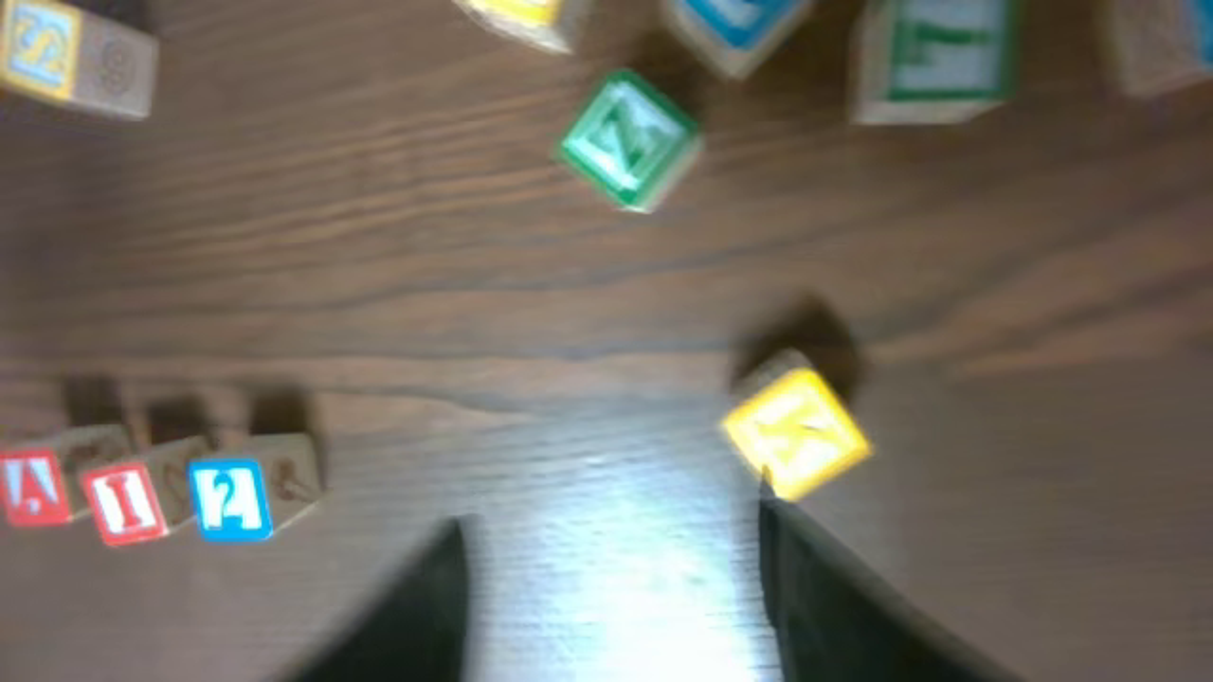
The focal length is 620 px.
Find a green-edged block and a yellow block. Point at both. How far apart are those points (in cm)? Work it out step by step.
Green-edged block: pixel (630, 144), depth ≈ 17.3 cm
Yellow block: pixel (793, 432), depth ≈ 17.8 cm
Gap in the image plane ≈ 9.4 cm
Depth gap = 17.8 - 17.3 = 0.5 cm
Distance = √(gap in the image plane² + depth gap²) = √(9.4² + 0.5²) = 9.4 cm
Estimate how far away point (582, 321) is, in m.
0.215
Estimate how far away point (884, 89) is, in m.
0.159
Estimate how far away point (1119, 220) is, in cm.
18.2
